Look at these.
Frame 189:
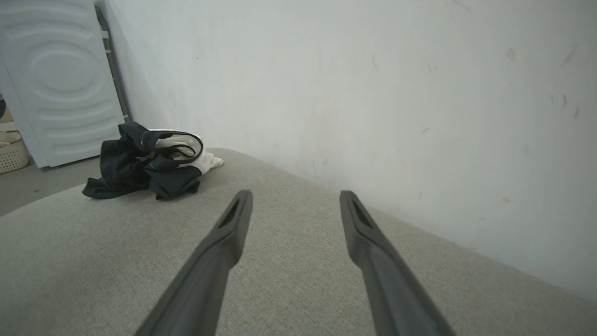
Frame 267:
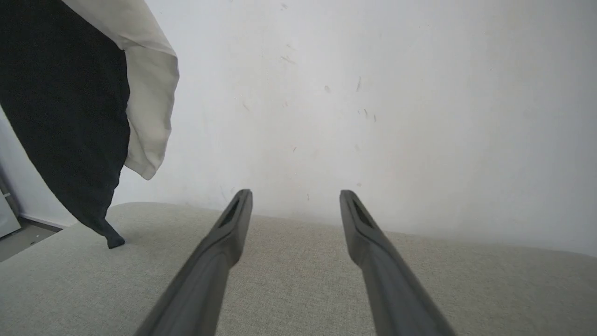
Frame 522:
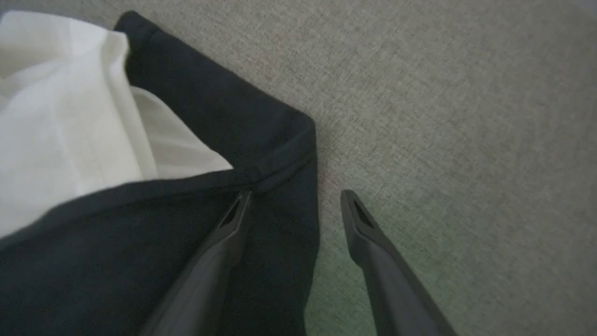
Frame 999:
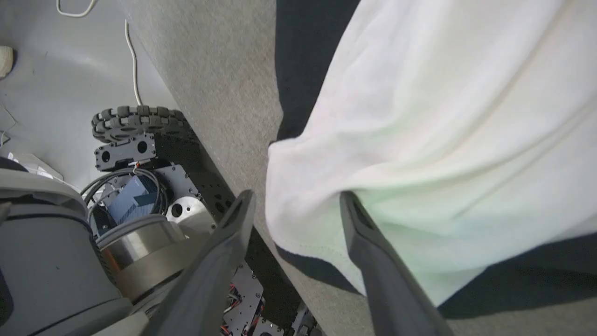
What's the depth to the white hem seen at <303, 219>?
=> around 0.136 metres
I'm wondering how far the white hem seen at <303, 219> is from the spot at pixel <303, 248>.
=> around 0.025 metres
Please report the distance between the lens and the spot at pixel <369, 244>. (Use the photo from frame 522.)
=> around 0.079 metres
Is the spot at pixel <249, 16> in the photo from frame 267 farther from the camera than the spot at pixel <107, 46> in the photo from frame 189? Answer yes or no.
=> no
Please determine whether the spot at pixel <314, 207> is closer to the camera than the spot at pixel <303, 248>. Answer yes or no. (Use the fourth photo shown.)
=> yes
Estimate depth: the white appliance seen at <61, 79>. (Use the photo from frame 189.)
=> around 1.142 metres
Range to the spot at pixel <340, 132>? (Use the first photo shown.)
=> around 0.528 metres
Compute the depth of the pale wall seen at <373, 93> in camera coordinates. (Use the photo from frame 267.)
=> around 0.455 metres
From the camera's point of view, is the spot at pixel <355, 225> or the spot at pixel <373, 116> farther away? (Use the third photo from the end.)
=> the spot at pixel <373, 116>
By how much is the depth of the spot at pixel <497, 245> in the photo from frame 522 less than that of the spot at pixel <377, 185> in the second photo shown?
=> 0.404 metres
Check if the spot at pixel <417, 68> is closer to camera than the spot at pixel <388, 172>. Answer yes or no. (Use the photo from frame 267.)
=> yes
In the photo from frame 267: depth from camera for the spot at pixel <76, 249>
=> around 0.413 metres
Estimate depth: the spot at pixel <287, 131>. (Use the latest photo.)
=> around 0.157 metres
